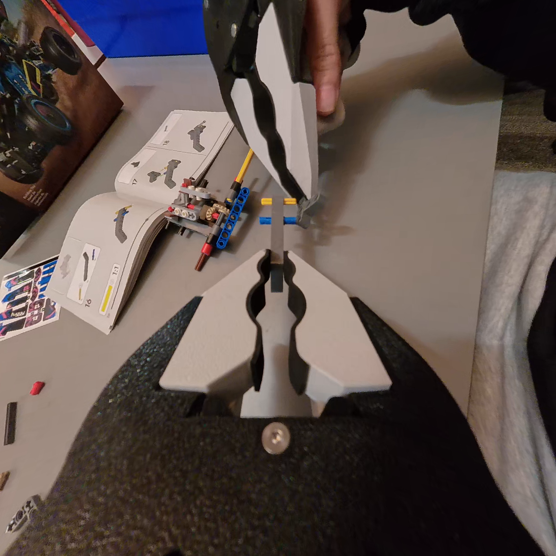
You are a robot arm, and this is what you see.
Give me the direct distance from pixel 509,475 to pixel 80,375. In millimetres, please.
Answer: The distance is about 324mm.
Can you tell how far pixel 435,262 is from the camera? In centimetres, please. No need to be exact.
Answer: Depth: 16cm.
